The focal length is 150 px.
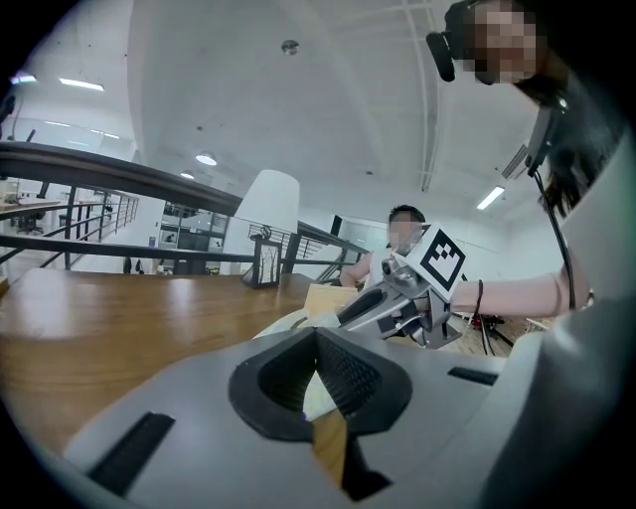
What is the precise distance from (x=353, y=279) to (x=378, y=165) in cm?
381.6

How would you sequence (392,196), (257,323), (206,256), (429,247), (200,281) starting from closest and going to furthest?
(429,247) → (257,323) → (200,281) → (206,256) → (392,196)

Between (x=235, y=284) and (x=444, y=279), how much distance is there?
1.584ft

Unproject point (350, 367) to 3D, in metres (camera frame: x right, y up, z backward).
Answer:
(0.020, -0.063, -0.071)

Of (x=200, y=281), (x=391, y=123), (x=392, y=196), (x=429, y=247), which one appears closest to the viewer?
(x=429, y=247)

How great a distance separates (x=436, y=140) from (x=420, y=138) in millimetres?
364

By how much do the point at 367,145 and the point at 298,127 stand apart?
5.319 ft

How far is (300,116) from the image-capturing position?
2.49 meters

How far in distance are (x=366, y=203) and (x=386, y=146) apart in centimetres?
203.9

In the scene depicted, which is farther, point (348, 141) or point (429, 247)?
point (348, 141)

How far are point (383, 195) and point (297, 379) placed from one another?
512.0 centimetres

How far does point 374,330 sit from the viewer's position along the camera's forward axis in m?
0.16

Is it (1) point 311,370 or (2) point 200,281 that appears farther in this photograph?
(2) point 200,281

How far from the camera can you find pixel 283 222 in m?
0.44

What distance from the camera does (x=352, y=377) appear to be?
69mm

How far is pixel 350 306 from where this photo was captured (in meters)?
0.21

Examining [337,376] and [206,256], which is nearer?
[337,376]

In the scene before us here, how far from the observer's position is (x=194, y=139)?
300.3cm

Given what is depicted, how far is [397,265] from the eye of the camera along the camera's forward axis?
188 millimetres

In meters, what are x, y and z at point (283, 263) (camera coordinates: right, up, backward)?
(-0.181, -0.057, -0.856)

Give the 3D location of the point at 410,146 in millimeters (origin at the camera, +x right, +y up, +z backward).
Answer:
(2033, 2282, -2461)

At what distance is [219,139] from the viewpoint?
3201 mm

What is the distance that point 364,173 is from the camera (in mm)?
4005
